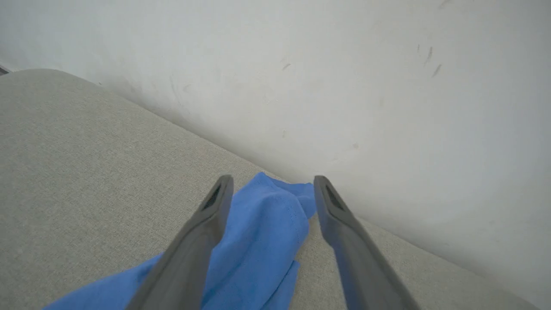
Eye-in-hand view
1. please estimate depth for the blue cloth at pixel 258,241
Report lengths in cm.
Somewhere near 24 centimeters.
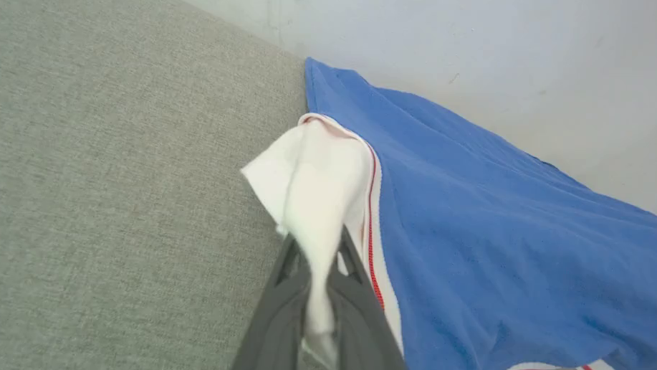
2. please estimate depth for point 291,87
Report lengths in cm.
Somewhere near 29 centimeters.
